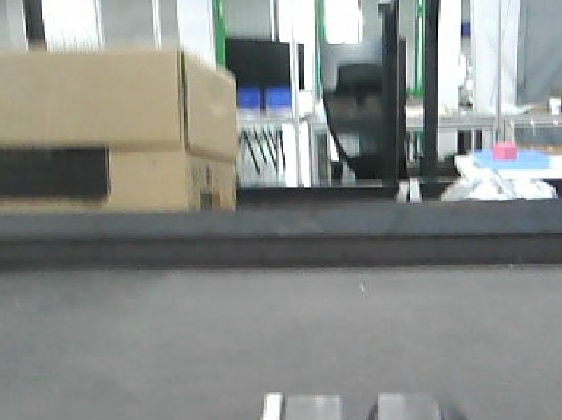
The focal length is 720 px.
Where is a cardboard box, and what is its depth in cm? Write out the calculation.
Position in the image: (152, 108)
Opposite edges: (64, 53), (64, 209)
Size in the image = 209 - 53 = 156 px
Physical size ≈ 20.4 cm
Depth = focal length · physical size / size in the image = 720 · 20.4 / 156 = 94.2 cm
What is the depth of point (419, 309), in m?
0.756
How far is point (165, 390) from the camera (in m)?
0.584
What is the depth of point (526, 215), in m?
0.901
